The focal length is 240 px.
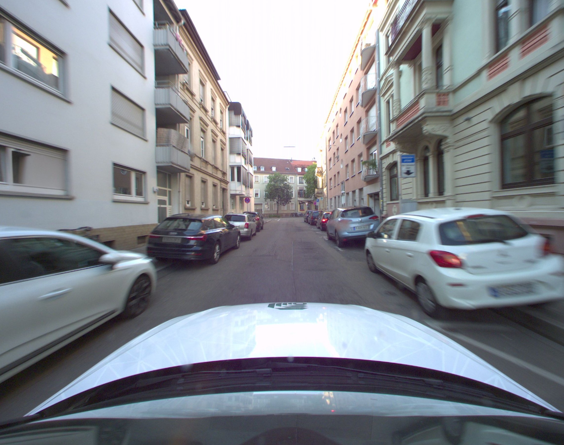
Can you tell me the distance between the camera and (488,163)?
6.75 metres

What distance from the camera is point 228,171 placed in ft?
79.0

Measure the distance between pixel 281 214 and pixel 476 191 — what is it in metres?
60.0

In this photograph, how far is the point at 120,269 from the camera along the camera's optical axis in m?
3.27

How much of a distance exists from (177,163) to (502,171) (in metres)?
12.5

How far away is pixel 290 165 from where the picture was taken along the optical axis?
7114 cm

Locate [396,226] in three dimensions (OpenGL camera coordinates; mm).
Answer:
(2129, -69, -4429)

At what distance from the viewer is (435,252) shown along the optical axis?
3261 mm

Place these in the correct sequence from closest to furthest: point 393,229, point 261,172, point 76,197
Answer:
point 393,229 → point 76,197 → point 261,172

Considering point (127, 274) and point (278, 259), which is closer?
point (127, 274)

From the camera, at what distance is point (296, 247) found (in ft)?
32.0

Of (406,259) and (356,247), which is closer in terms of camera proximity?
(406,259)

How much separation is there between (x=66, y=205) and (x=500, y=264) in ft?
31.1

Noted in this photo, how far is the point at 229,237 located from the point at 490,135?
8709 mm

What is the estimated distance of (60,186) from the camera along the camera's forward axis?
6.72 metres

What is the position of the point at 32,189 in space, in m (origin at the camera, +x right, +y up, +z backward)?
(-6.09, 0.81, -5.85)

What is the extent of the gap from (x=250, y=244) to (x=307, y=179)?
172 feet

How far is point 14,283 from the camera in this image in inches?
81.8

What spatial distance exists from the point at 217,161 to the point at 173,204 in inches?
325

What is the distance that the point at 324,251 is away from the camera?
873 cm

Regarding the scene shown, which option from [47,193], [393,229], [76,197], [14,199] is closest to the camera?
[393,229]

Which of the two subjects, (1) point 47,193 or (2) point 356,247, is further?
(2) point 356,247

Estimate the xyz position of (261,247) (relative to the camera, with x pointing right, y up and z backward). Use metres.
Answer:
(-0.86, -1.04, -10.10)
